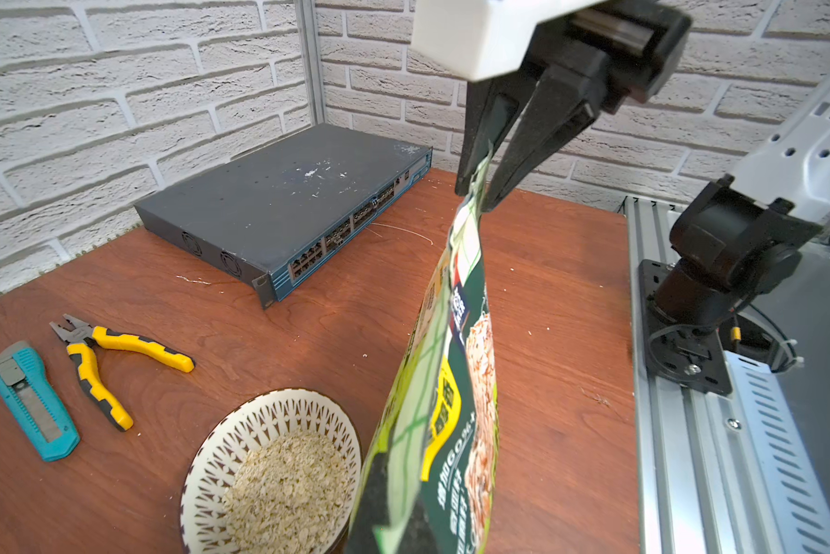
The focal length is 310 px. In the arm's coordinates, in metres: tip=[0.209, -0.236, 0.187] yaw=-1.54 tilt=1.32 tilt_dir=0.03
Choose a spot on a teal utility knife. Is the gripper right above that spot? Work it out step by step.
Teal utility knife: pixel (26, 368)
Going straight down, the gripper lands at: (393, 461)
Error right in the image: about -0.358 m
Error up in the image: about 0.142 m
Image right, in the arm's axes = (cos(yaw), sin(yaw)) = (cos(-1.54), sin(-1.54)) = (0.031, -1.000)
Image up, in the arm's axes = (-sin(yaw), cos(yaw)) = (1.000, 0.031)
Move = error right * image right + error up * image up = -0.358 * (0.031, -1.000) + 0.142 * (1.000, 0.031) = (0.131, 0.362) m
New position = tip + move = (0.209, -0.236) + (0.131, 0.362) = (0.340, 0.126) m
Distance to move = sqrt(0.131^2 + 0.362^2) = 0.385 m
Lined up (within 0.02 m)? 0.385 >= 0.02, so no
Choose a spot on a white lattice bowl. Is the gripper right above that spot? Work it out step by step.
White lattice bowl: pixel (287, 410)
Going straight down, the gripper lands at: (393, 461)
Error right in the image: about -0.086 m
Error up in the image: about 0.091 m
Image right, in the arm's axes = (cos(yaw), sin(yaw)) = (cos(-1.54), sin(-1.54)) = (0.031, -1.000)
Image up, in the arm's axes = (-sin(yaw), cos(yaw)) = (1.000, 0.031)
Move = error right * image right + error up * image up = -0.086 * (0.031, -1.000) + 0.091 * (1.000, 0.031) = (0.088, 0.089) m
New position = tip + move = (0.209, -0.236) + (0.088, 0.089) = (0.297, -0.147) m
Distance to move = sqrt(0.088^2 + 0.089^2) = 0.125 m
Lined up (within 0.02 m)? 0.125 >= 0.02, so no
